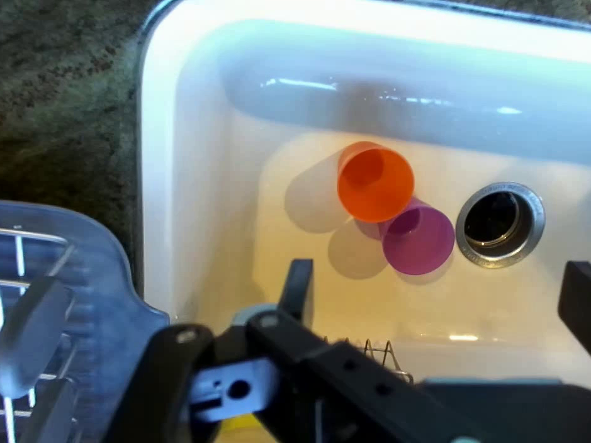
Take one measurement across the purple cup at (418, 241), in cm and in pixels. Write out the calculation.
True size ~ 7.6 cm
Opposite edges: (389, 263), (449, 219)
Size in pixels = sqrt((449 - 389)**2 + (263 - 219)**2) = 74 px
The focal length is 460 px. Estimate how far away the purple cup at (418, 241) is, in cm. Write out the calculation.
Distance from the camera = focal length * true size / size in pixels = 460 * 7.6 / 74 = 47.2 cm
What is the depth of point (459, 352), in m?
0.57
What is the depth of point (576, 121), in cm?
50.2
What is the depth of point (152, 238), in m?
0.34
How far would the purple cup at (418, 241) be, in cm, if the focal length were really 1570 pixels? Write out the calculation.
Distance from the camera = focal length * true size / size in pixels = 1570 * 7.6 / 74 = 161.2 cm
